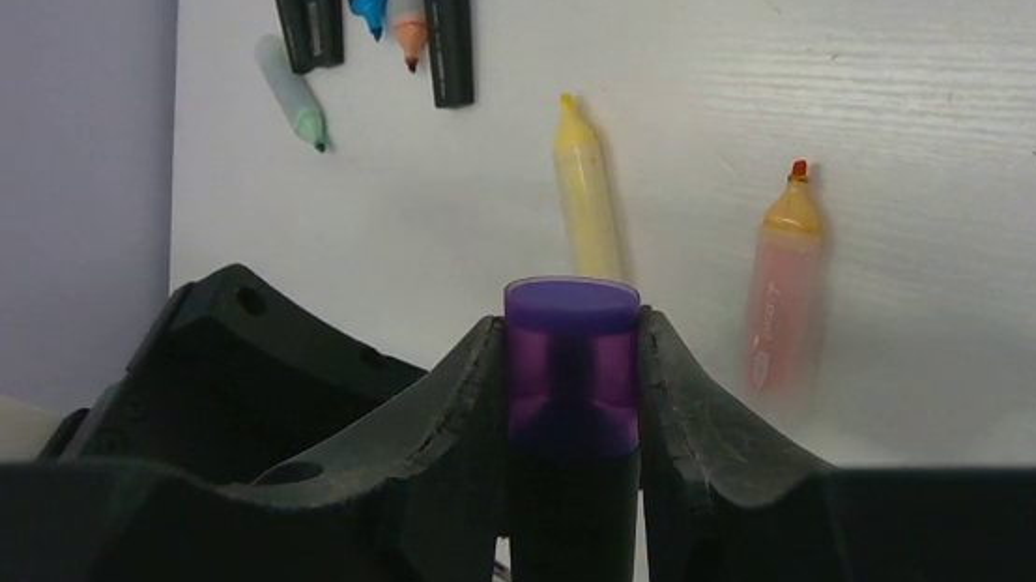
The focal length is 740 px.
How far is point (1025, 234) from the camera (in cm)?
22.5
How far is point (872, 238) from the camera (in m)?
0.26
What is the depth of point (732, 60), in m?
0.29
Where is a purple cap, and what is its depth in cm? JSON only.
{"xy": [571, 324], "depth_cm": 13.3}
